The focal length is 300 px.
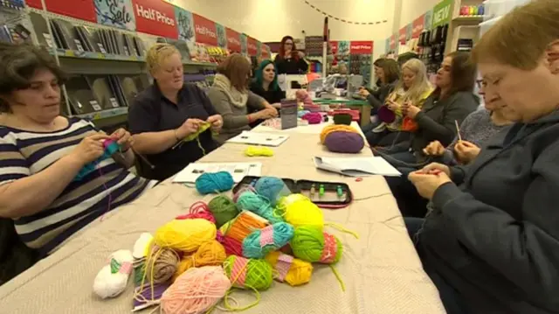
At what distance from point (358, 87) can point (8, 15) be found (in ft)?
13.6

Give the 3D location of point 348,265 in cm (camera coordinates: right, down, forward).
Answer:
(15, 24, 66)

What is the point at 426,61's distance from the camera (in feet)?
15.2

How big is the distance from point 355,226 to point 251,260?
0.34 metres

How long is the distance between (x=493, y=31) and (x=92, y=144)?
119 centimetres

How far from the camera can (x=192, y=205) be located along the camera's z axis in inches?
33.8

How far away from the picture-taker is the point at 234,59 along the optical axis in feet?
8.30

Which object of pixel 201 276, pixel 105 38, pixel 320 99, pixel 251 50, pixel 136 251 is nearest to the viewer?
pixel 201 276

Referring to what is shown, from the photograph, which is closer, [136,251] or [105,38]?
[136,251]

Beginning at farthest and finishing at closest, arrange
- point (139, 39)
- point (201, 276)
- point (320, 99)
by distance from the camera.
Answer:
point (320, 99) > point (139, 39) > point (201, 276)

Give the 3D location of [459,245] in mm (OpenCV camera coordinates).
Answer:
(476, 233, 786)

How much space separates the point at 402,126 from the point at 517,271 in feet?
6.84

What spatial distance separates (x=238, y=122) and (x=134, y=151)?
3.28 ft

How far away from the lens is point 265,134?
1.99 meters

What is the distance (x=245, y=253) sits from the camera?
1.99 feet

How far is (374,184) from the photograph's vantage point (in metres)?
1.08

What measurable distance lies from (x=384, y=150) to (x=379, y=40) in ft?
22.9

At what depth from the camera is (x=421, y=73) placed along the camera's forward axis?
2.58 metres

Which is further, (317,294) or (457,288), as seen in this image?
(457,288)

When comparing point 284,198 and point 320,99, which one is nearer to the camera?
point 284,198

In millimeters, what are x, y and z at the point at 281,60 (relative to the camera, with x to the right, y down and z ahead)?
(36, -1590, 4926)

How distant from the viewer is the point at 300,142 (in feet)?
5.82

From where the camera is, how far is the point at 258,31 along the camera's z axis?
347 inches
